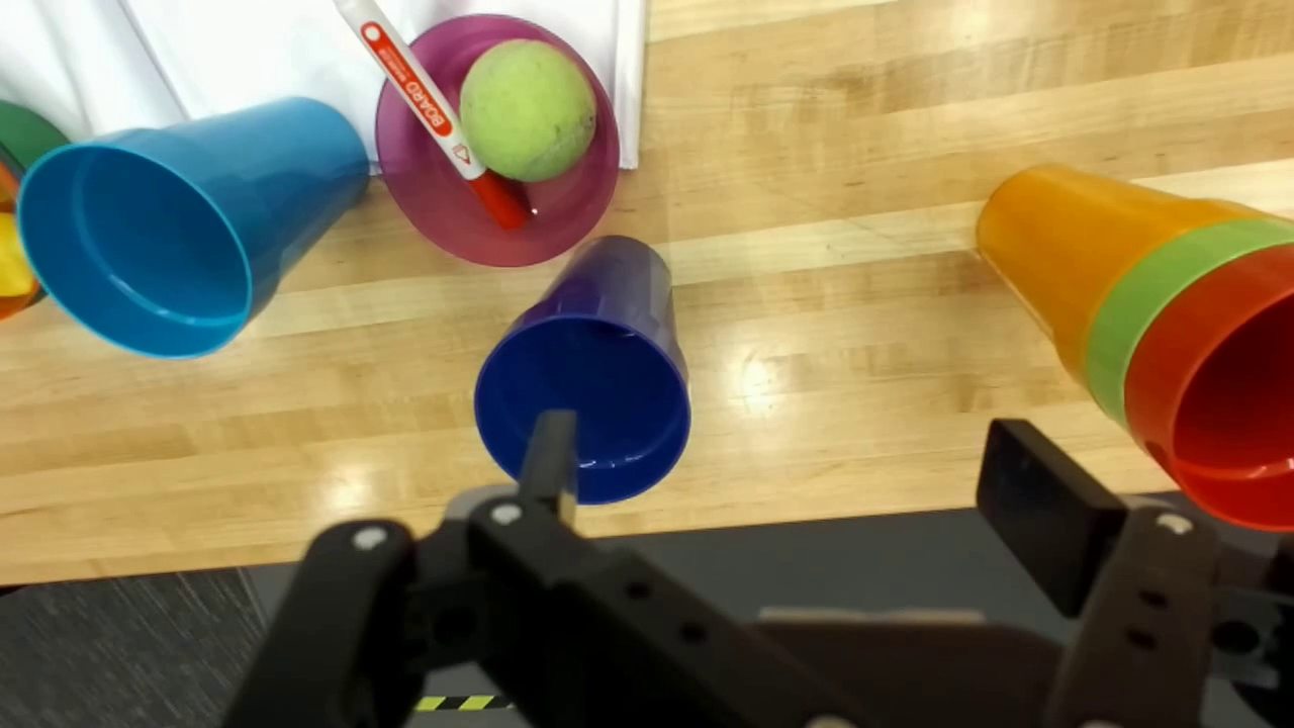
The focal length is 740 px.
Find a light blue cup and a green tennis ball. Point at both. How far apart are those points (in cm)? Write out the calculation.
Light blue cup: pixel (173, 215), depth ~ 33.8 cm
Green tennis ball: pixel (528, 109), depth ~ 32.7 cm
Offset in the image plane ~ 17.0 cm
Depth offset = 33.8 - 32.7 = 1.1 cm
Distance = sqrt(offset in the image plane**2 + depth offset**2) = sqrt(17.0**2 + 1.1**2) = 17.0 cm
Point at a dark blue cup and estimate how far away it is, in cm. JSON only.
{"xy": [577, 370], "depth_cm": 35.8}
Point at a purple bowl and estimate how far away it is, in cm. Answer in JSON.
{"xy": [433, 195], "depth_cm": 38.6}
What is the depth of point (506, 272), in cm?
43.1
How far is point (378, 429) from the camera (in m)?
0.48
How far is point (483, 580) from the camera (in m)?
0.11
